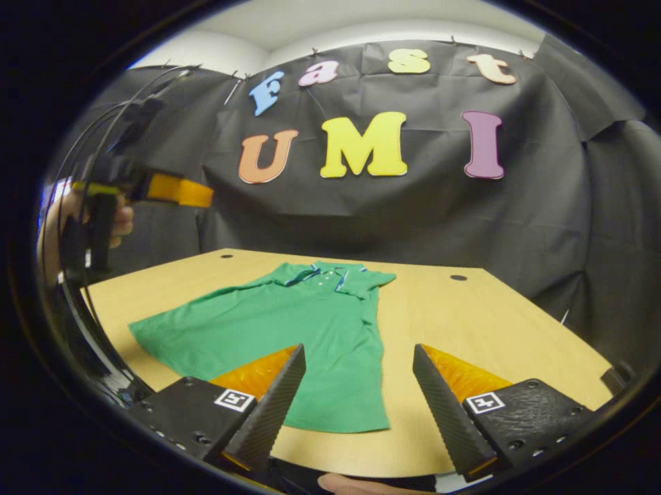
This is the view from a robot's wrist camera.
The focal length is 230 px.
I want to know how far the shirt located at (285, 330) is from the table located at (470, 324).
29.9 centimeters.
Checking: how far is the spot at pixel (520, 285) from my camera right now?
55.8 centimeters.
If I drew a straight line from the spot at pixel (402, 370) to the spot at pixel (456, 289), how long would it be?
36.5 centimeters.
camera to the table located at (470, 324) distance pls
29.2 centimeters.
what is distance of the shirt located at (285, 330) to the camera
29.8 centimeters.
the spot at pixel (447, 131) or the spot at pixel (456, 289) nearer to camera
The spot at pixel (456, 289).
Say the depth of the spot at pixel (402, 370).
20.2 centimeters.
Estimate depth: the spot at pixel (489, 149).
54.7 centimeters.
